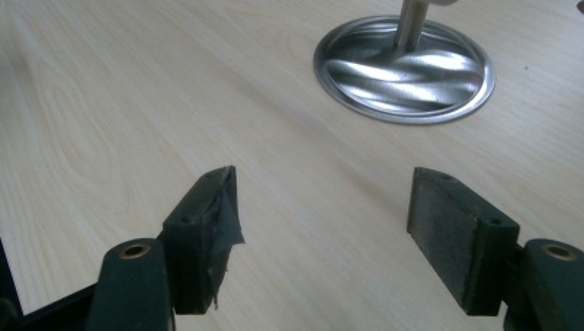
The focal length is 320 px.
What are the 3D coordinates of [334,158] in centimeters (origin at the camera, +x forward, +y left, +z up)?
(21.3, -2.9, 0.4)

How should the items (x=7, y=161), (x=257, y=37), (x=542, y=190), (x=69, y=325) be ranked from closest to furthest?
(x=69, y=325) < (x=542, y=190) < (x=7, y=161) < (x=257, y=37)

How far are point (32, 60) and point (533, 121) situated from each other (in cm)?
42.9

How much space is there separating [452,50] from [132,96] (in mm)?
272

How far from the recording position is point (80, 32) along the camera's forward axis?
32.1 centimetres

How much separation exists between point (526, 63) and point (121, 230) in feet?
1.10

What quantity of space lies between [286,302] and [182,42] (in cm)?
25.6

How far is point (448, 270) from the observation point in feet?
0.26

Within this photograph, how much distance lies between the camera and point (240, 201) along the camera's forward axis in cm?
19.7

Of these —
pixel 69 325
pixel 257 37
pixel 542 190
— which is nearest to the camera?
pixel 69 325

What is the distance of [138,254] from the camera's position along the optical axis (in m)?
0.06

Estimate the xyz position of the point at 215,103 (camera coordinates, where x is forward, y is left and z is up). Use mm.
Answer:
(249, 60, 48)

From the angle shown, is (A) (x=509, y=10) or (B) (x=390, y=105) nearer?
(B) (x=390, y=105)

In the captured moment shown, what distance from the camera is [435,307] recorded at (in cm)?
15.7

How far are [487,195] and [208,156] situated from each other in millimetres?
181

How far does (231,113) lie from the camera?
24.1 cm

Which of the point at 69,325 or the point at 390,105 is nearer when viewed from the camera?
the point at 69,325

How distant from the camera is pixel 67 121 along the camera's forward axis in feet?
0.80

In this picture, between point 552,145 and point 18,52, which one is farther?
point 18,52

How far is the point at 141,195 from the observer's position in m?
0.20

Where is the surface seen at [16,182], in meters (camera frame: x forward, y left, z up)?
(0.212, 0.185, -0.011)

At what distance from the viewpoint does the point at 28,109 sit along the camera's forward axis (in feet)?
0.84

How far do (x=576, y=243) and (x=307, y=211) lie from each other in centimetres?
15.1
